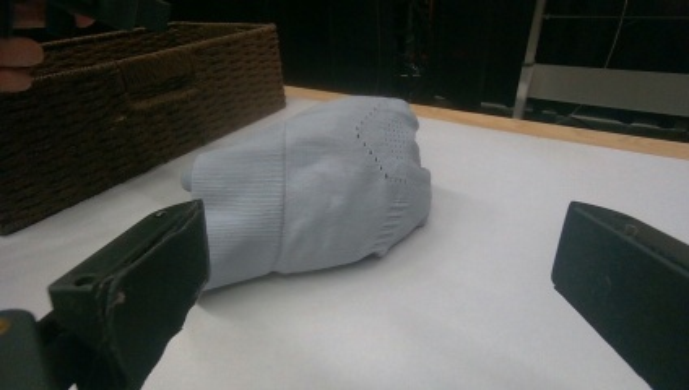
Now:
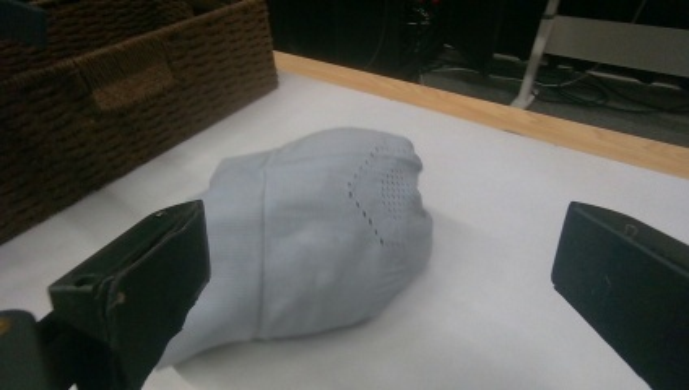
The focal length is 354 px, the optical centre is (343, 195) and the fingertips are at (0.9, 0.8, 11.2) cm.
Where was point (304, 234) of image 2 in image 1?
[320, 165]
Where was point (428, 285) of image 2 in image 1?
[428, 236]
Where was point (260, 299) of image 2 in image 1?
[282, 219]
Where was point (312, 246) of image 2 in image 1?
[327, 174]
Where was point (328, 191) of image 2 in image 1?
[339, 132]
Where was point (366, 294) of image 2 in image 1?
[374, 225]
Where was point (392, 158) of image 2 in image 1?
[392, 112]
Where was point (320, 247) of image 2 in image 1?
[334, 175]
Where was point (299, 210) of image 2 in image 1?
[315, 145]
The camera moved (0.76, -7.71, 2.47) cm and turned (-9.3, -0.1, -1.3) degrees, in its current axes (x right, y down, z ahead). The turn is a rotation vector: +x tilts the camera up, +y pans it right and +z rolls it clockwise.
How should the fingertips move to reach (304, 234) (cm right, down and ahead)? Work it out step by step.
Same point in image 1: (320, 165)
Lens distortion: small
Corrected for the turn = (320, 165) rotated by (9.3, 0.1, 1.3) degrees = (321, 105)
Disparity in y = 105 − 234 = -129 px
Pixels from centre = 105 − 195 = -90 px
Depth = (focal length × move down − pixels from centre × move ahead) ÷ disparity = (354 × (-7.71) − (-90) × 2.47) ÷ (-129) = (-2729.34 − (-222.3)) ÷ (-129) = -2507.04 ÷ (-129) = 19.4 cm
Right of the camera = (x − centre x) × depth ÷ focal length = (304 − 343) × 19.4 ÷ 354 = -2.1 cm
Down from the camera = (y − centre y) × depth ÷ focal length = (234 − 195) × 19.4 ÷ 354 = 2.1 cm
From the fingertips = (right, down, depth) − fingertips = (-2.1, 2.1, 19.4) − (0.9, 0.8, 11.2) = (-3.0, 1.3, 8.2) cm
Is that point where the fingertips would close? no
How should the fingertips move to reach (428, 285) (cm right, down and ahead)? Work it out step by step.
Same point in image 1: (428, 236)
Lens distortion: small
Corrected for the turn = (428, 236) rotated by (9.3, 0.1, 1.3) degrees = (428, 180)
Disparity in y = 180 − 285 = -105 px
Pixels from centre = 180 − 195 = -15 px
Depth = (focal length × move down − pixels from centre × move ahead) ÷ disparity = (354 × (-7.71) − (-15) × 2.47) ÷ (-105) = (-2729.34 − (-37.05)) ÷ (-105) = -2692.29 ÷ (-105) = 25.6 cm
Right of the camera = (x − centre x) × depth ÷ focal length = (428 − 343) × 25.6 ÷ 354 = 6.1 cm
Down from the camera = (y − centre y) × depth ÷ focal length = (285 − 195) × 25.6 ÷ 354 = 6.5 cm
From the fingertips = (right, down, depth) − fingertips = (6.1, 6.5, 25.6) − (0.9, 0.8, 11.2) = (5.2, 5.7, 14.4) cm
Is that point where the fingertips would close? no
